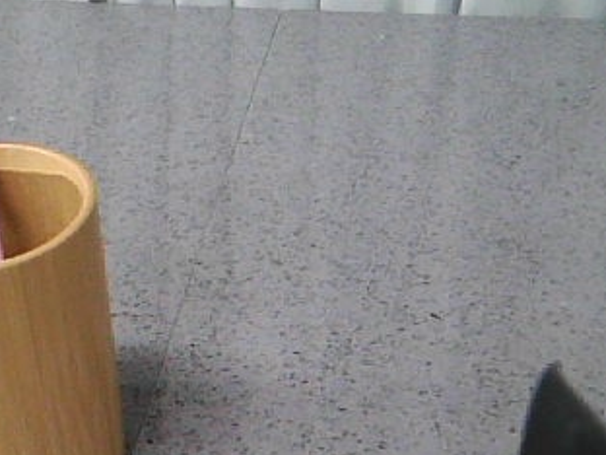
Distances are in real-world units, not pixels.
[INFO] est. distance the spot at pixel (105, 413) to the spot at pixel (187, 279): 143 millimetres
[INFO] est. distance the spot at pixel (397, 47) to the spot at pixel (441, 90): 71 millimetres
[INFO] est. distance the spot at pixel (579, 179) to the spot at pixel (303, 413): 247 millimetres
